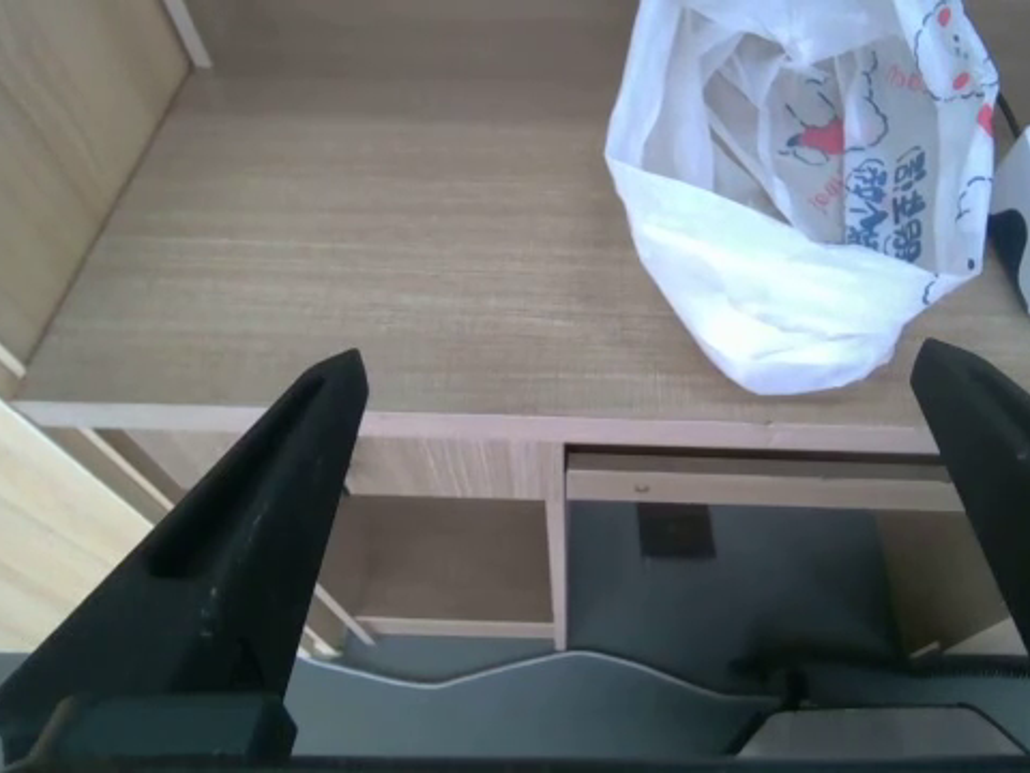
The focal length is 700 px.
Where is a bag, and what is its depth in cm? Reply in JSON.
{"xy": [801, 149], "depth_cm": 52.8}
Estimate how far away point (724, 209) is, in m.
0.363
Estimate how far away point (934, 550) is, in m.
0.942
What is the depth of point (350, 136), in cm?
52.9
